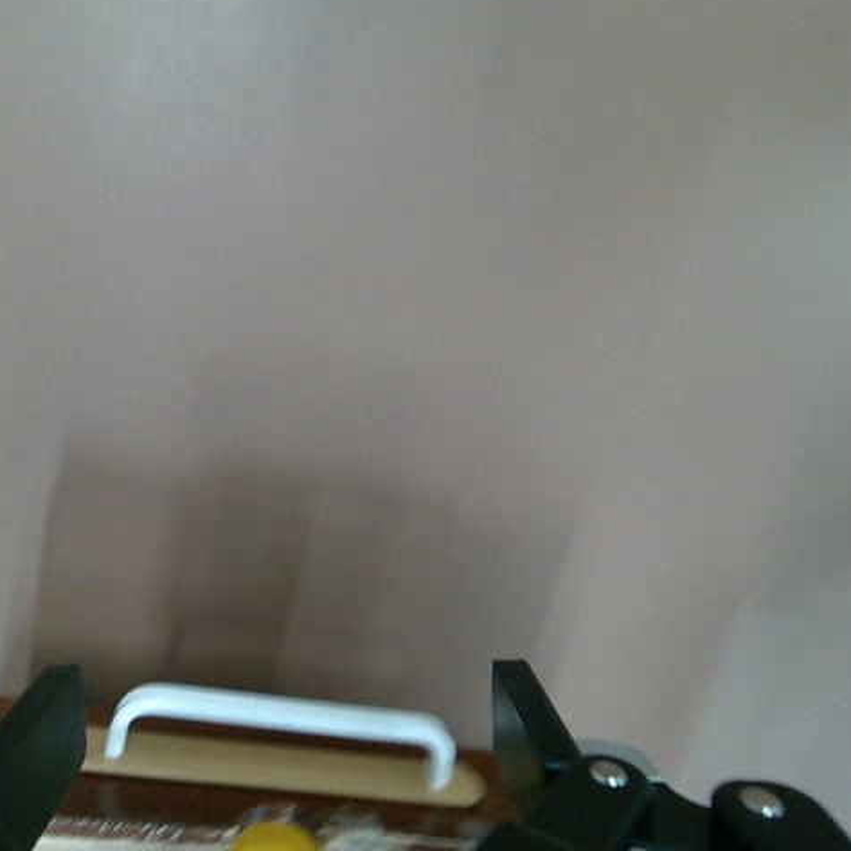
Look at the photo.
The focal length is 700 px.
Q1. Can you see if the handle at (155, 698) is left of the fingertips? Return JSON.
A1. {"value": true}

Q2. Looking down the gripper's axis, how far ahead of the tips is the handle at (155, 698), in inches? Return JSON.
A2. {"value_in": 5.3}

